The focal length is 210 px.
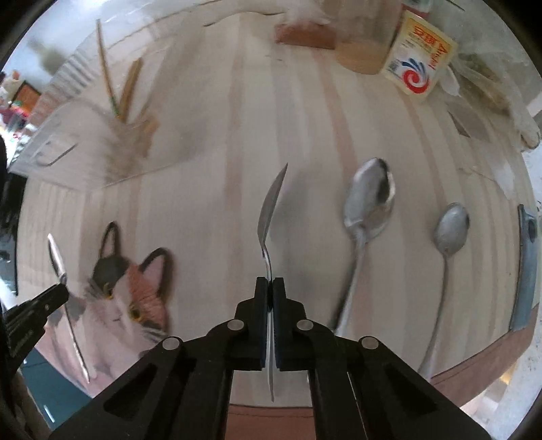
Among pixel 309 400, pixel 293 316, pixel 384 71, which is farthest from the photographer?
pixel 384 71

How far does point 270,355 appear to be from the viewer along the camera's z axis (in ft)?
0.40

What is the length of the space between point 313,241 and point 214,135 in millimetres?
112

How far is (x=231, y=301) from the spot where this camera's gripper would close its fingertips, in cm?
3.1

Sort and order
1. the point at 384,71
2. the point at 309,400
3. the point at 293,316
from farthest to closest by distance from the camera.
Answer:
the point at 384,71
the point at 309,400
the point at 293,316

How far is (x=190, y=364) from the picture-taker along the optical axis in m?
0.06

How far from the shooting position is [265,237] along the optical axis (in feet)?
0.42

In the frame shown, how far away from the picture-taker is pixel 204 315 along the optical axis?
131mm

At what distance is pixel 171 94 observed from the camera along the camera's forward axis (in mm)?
166

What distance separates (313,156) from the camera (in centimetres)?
14.1

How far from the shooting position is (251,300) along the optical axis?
9.6cm

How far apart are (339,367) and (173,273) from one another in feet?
0.41

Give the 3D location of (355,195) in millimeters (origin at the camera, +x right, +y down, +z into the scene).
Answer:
(53, -21, 125)

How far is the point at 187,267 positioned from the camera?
13.7 centimetres

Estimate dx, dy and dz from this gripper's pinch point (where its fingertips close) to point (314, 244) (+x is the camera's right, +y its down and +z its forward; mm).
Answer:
(26, -26, 2)

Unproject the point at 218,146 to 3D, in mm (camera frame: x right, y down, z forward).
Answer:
(-42, -64, 149)

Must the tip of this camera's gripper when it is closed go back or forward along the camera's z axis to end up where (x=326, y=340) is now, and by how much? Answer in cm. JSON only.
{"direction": "back", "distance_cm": 6.3}

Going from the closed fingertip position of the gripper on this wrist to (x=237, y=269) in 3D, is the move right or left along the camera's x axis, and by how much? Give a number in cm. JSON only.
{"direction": "left", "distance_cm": 2.4}

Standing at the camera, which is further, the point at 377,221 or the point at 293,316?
the point at 377,221

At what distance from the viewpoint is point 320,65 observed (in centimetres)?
15.5

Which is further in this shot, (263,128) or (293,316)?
(263,128)

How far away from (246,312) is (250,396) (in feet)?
0.30

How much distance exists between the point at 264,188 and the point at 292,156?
1.24 inches

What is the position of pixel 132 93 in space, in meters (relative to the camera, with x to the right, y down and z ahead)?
(-0.178, -0.172, 0.177)

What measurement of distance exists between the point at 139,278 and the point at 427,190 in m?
0.24

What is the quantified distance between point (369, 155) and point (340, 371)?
0.463 ft
